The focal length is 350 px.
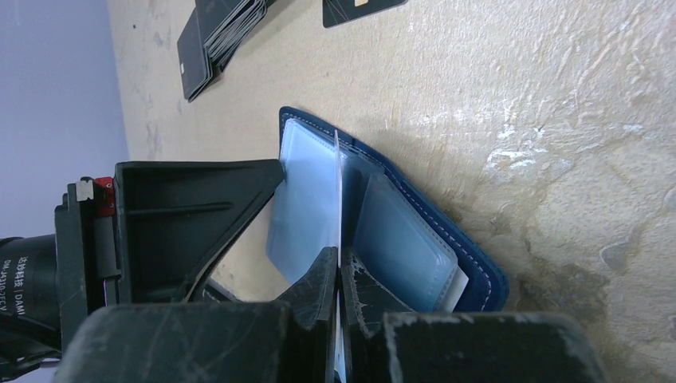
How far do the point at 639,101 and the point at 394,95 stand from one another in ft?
0.268

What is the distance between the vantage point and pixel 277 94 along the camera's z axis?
8.43 inches

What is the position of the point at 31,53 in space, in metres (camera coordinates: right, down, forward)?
(-0.530, -0.242, 0.580)

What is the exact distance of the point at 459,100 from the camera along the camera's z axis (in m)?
0.123

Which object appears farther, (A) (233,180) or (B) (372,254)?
(A) (233,180)

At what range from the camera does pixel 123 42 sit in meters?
0.533

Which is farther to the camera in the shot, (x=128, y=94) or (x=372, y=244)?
(x=128, y=94)

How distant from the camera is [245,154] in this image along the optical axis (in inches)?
10.20

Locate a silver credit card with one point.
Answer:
(336,183)

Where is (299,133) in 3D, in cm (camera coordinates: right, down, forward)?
(-2.4, -3.3, 18.4)

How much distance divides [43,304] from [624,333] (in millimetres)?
216

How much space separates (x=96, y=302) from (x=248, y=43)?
176 mm

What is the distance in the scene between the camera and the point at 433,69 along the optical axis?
12.9cm

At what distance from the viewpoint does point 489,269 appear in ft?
0.377

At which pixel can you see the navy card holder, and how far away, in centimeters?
(478,263), 11.7 centimeters

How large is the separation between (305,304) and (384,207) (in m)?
0.069

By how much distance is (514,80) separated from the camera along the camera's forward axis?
0.108 m

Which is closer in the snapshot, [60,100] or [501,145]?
[501,145]

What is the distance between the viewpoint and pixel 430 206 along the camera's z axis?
131 millimetres
